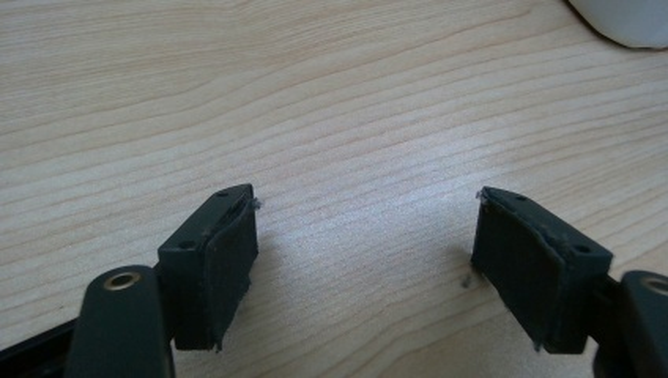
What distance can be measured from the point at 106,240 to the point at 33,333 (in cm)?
3.0

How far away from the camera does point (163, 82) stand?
141 millimetres

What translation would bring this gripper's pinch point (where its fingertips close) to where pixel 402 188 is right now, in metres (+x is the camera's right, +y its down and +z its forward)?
(0.015, -0.008, 0.010)

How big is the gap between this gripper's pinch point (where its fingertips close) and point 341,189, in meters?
0.013

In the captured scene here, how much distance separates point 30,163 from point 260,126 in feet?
0.268

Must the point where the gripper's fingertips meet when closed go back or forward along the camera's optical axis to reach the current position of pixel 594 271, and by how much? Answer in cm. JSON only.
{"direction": "back", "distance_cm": 5.2}

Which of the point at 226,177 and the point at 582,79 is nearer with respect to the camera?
the point at 226,177

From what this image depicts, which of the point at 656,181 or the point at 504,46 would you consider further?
the point at 504,46

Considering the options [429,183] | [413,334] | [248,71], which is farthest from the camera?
[248,71]

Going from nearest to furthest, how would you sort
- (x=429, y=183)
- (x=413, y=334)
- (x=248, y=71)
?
(x=413, y=334)
(x=429, y=183)
(x=248, y=71)

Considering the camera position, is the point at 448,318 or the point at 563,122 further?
the point at 563,122

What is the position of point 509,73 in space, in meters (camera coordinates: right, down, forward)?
(0.080, -0.053, 0.154)

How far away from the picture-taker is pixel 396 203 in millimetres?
121

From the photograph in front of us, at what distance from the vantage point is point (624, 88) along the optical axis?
15.4cm

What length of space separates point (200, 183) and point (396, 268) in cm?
7.3

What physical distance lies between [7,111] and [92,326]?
5.17 inches

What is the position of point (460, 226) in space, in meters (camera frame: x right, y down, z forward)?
(0.044, 0.013, 0.119)

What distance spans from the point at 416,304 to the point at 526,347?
3.4 centimetres

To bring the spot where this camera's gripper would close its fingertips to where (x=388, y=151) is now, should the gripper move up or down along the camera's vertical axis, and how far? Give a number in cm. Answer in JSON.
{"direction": "up", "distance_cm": 2.2}

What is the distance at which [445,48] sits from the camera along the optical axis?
159 millimetres

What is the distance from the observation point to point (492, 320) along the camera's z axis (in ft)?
0.344

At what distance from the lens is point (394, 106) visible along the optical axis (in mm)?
141

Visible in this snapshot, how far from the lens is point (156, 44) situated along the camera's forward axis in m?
0.151

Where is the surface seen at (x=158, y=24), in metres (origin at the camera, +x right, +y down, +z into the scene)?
(-0.082, -0.077, 0.157)

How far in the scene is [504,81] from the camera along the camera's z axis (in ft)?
0.497

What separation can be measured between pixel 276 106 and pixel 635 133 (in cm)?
15.0

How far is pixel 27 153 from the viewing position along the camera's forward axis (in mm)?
122
